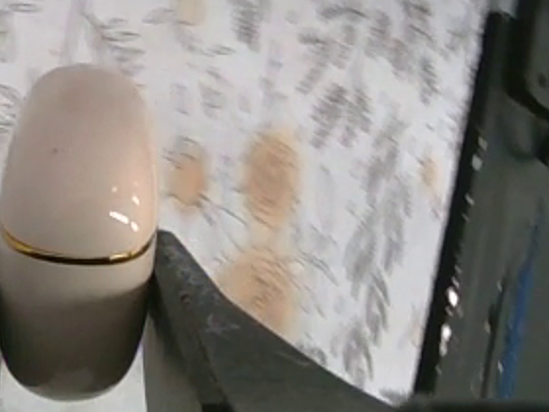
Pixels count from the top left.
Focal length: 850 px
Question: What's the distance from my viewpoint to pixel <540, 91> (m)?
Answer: 0.398 meters

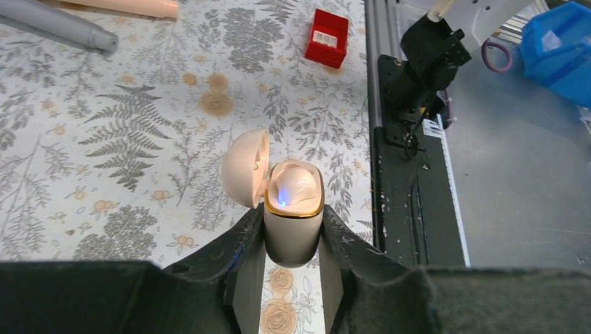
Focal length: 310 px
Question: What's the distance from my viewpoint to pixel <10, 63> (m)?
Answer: 0.389 meters

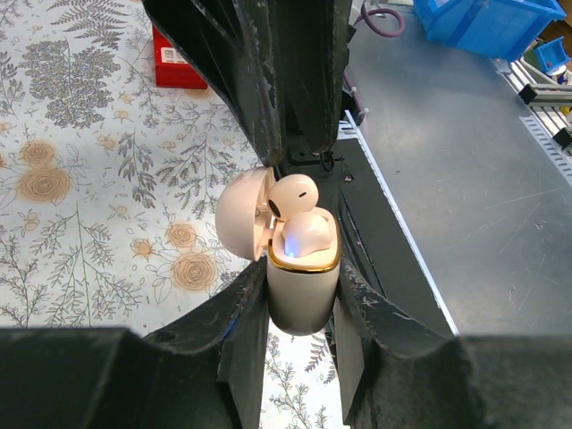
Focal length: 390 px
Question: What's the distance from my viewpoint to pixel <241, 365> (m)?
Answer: 0.083 meters

